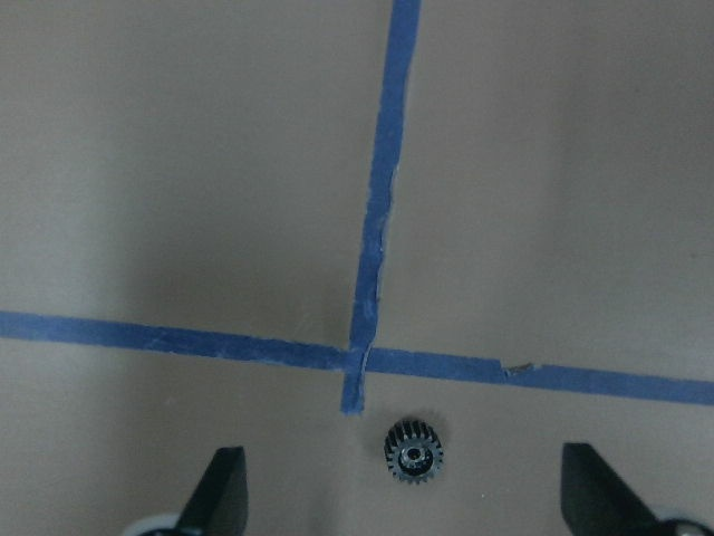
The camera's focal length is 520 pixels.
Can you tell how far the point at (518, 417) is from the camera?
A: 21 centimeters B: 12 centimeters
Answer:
A: 21 centimeters
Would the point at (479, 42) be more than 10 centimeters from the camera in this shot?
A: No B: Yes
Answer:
B: Yes
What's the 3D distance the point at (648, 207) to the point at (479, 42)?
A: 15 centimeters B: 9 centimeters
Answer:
B: 9 centimeters
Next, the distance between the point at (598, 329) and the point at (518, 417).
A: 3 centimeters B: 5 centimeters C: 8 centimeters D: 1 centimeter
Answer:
B: 5 centimeters
